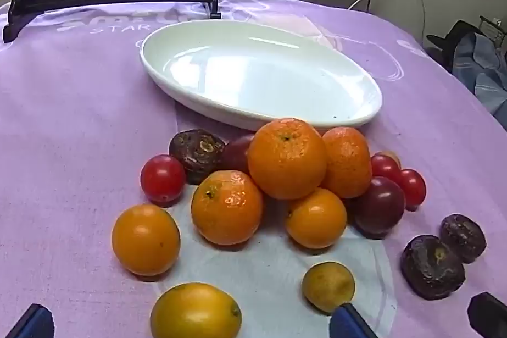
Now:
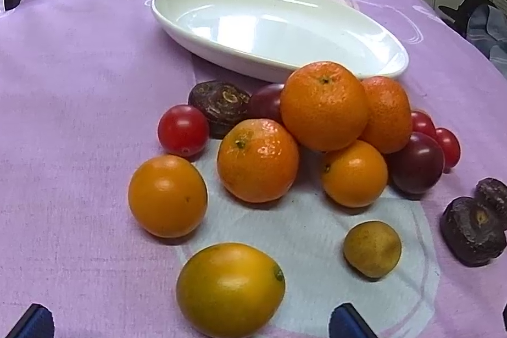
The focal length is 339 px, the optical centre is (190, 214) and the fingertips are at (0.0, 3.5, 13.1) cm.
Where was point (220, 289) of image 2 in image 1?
[184, 322]
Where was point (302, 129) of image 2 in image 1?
[265, 181]
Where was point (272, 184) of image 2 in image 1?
[238, 229]
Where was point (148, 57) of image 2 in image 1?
[136, 102]
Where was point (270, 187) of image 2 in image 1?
[236, 232]
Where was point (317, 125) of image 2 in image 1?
[278, 178]
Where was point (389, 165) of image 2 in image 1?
[349, 209]
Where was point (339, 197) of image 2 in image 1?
[301, 239]
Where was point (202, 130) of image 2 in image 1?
[179, 178]
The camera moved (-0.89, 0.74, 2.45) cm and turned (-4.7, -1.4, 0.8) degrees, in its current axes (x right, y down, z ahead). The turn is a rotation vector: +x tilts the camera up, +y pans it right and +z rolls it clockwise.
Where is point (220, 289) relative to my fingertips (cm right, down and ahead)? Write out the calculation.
In image 1: (184, 322)
Lens distortion: small
Without the rotation = (184, 322) rotated by (4.7, 1.4, -0.8) degrees = (194, 292)
Disparity in x = 194 - 220 = -26 px
Pixels from centre = 194 - 190 = 4 px
Depth = (focal length * move right - pixels from centre * move ahead) / disparity = (339 * (-0.89) - 4 * 2.45) / (-26) = (-301.71 - 9.8) / (-26) = -311.51 / (-26) = 12.0 cm
Right of the camera = (x - centre x) * depth / focal length = (220 - 190) * 12.0 / 339 = 1.1 cm
Down from the camera = (y - centre y) * depth / focal length = (289 - 214) * 12.0 / 339 = 2.7 cm
Offset = (right, down, depth) - fingertips = (1.1, 2.7, 12.0) - (0.0, 3.5, 13.1) = (1.1, -0.8, -1.1) cm
Between the fingers? yes
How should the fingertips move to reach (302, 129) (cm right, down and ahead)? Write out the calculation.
In image 1: (265, 181)
Lens distortion: too large to triangulate
Depth ~ 14.9 cm
Right of the camera ~ 5.2 cm
Down from the camera ~ -4.0 cm
Offset = (right, down, depth) - fingertips = (5.2, -4.0, 14.9) - (0.0, 3.5, 13.1) = (5.2, -7.5, 1.8) cm
Between the fingers? no
